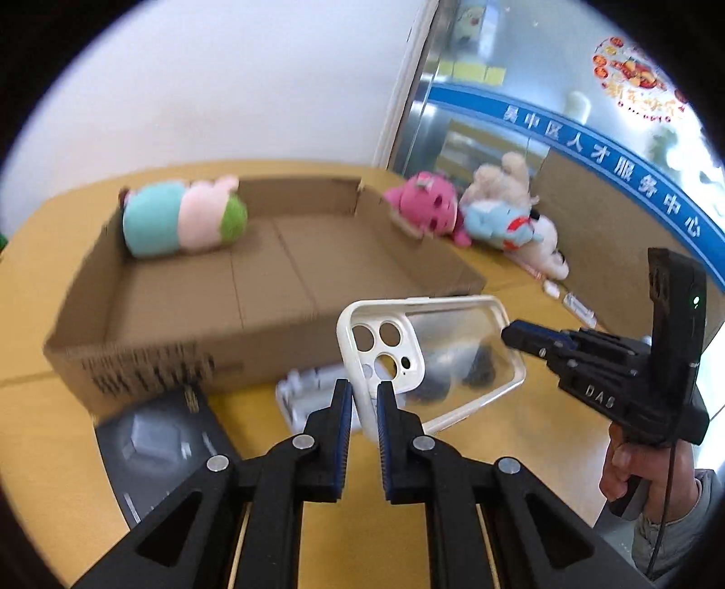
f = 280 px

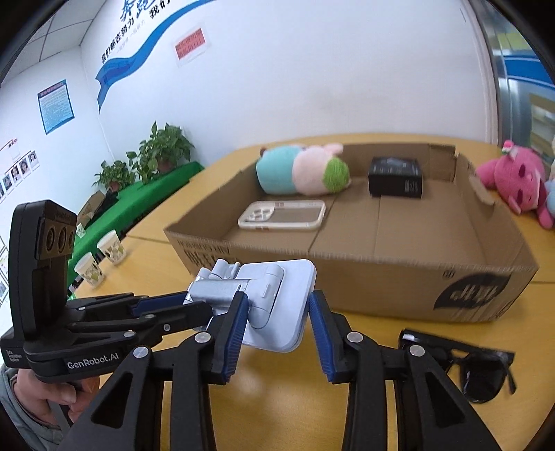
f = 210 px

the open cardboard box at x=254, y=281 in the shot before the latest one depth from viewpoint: 324 mm
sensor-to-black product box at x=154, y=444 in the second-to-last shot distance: 126 mm
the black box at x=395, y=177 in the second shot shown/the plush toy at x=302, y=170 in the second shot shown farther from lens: The plush toy
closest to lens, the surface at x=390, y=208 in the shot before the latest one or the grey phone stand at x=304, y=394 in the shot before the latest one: The grey phone stand at x=304, y=394 in the shot before the latest one
